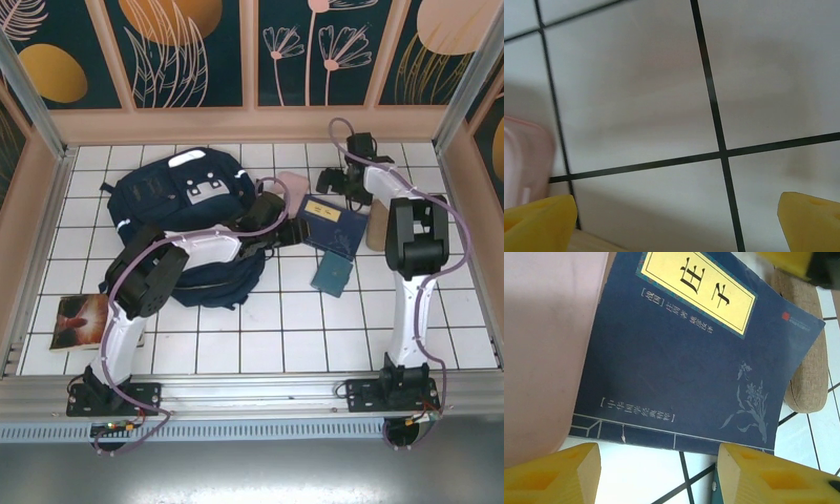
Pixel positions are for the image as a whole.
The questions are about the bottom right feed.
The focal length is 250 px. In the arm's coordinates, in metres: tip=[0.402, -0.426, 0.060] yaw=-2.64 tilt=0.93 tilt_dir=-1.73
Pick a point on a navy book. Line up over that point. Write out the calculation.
Navy book: at (694, 357)
Spot straight below the gripper: (611, 446)
Offset right in the picture: about 0.050 m
Offset up in the picture: about 0.051 m
Picture right, in the arm's axes = (cos(yaw), sin(yaw)) = (cos(-2.64), sin(-2.64)) = (-0.877, -0.481)
Picture up, in the arm's axes = (-sin(yaw), cos(yaw)) = (0.481, -0.877)
Move = offset right * picture right + offset up * picture up = 0.050 * (-0.877, -0.481) + 0.051 * (0.481, -0.877) = (-0.019, -0.069) m
Goal = tip + move = (0.402, -0.426) + (-0.019, -0.069) = (0.383, -0.495) m
Length of the move = sqrt((-0.019)^2 + (-0.069)^2) = 0.072 m
Lined up to begin with (within 0.02 m)? 0.072 >= 0.02, so no
